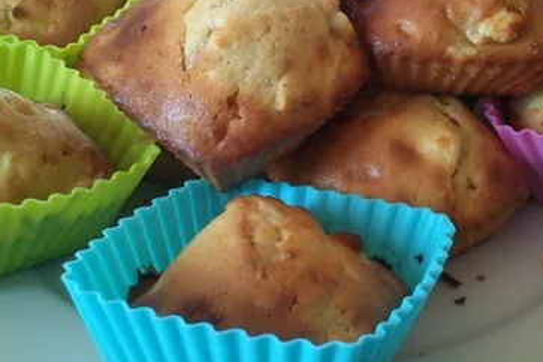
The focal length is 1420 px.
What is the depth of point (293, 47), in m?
0.37
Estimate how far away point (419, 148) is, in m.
0.37
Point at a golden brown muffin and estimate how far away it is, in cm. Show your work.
Position in the image: (231, 65)
Edges: (93, 77), (362, 53)
Apparent span = sqrt((362 - 93)**2 + (77 - 53)**2) = 270 px
True span ~ 7.0 cm
Depth = focal length * true span / apparent span = 1420 * 7.0 / 270 = 36.8 cm
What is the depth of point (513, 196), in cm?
38.1
